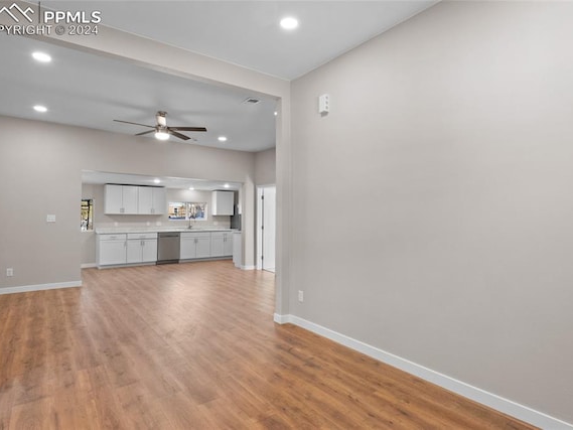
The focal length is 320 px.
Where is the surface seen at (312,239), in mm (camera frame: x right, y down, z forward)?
(305, 277, 3705)

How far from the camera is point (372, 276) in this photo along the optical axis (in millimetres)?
3006

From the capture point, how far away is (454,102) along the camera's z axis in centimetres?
237

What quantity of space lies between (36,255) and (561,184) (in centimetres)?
723

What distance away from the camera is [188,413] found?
7.03 ft

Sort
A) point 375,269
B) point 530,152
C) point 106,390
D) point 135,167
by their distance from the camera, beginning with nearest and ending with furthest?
1. point 530,152
2. point 106,390
3. point 375,269
4. point 135,167

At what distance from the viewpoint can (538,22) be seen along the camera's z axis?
194 centimetres

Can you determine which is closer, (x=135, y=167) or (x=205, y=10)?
(x=205, y=10)

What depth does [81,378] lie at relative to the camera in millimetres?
2649

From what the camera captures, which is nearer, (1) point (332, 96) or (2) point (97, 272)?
(1) point (332, 96)

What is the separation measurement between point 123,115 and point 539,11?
5463mm

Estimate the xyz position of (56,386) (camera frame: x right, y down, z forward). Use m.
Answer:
(-1.74, 1.30, 2.53)

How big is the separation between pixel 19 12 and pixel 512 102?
12.0 feet

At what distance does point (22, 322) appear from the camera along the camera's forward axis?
4.07 metres

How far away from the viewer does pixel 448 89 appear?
7.92 feet

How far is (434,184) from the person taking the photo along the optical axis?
98.5 inches

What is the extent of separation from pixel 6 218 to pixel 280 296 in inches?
196

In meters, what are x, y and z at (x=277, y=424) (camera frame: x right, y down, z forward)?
(-0.05, 1.30, 2.01)

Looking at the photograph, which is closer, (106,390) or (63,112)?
(106,390)

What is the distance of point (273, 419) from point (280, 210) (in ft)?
7.81

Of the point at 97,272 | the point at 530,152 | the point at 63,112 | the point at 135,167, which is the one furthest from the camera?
the point at 97,272

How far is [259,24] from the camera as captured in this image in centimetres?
285

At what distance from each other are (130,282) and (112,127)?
9.99 feet
